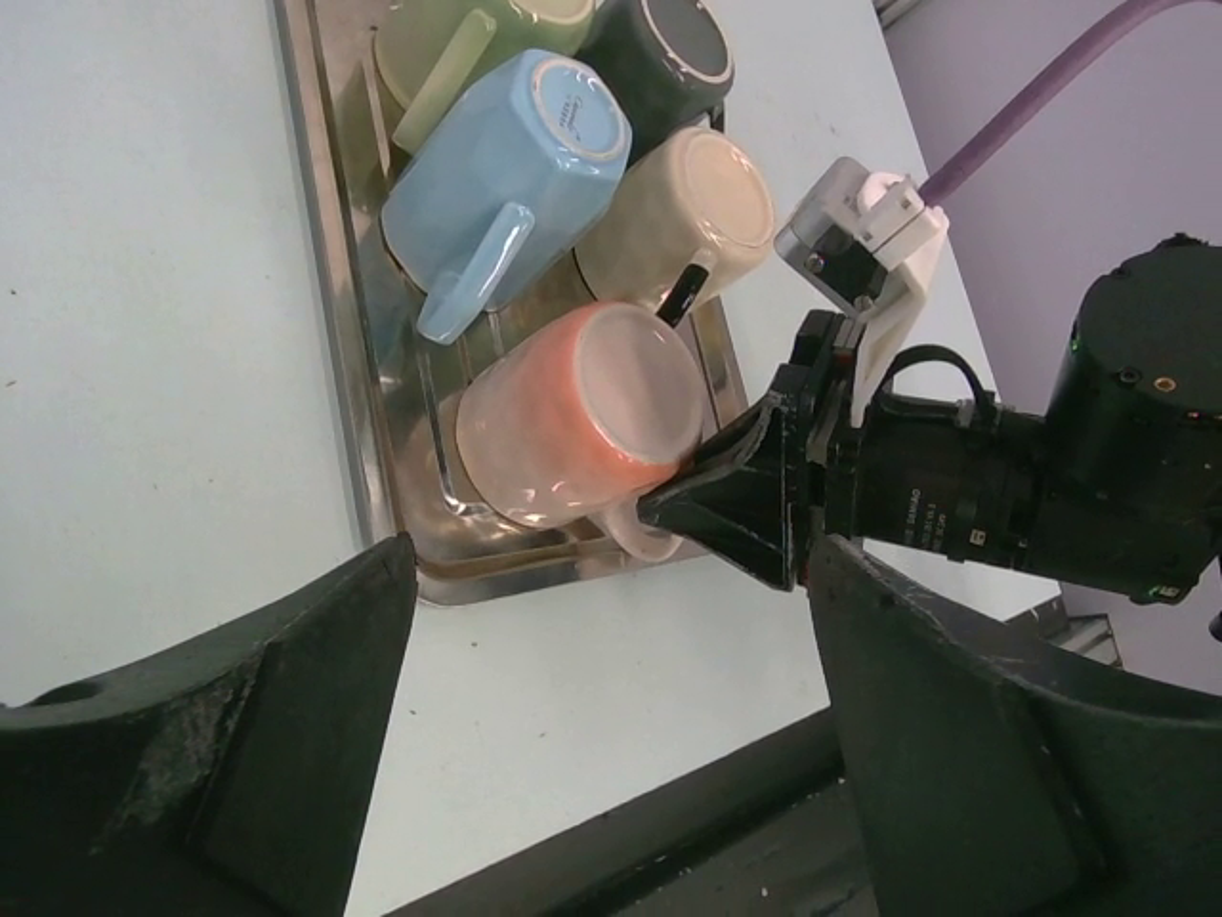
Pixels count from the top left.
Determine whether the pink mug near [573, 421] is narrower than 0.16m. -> yep
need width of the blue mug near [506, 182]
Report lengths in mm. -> I'd say 75mm.
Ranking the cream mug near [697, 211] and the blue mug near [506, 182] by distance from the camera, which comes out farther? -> It's the cream mug.
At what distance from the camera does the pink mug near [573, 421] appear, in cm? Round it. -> Looks like 29cm.
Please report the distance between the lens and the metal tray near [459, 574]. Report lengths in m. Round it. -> It's roughly 0.33m from the lens.
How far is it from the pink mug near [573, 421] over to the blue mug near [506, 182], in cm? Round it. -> Close to 10cm.
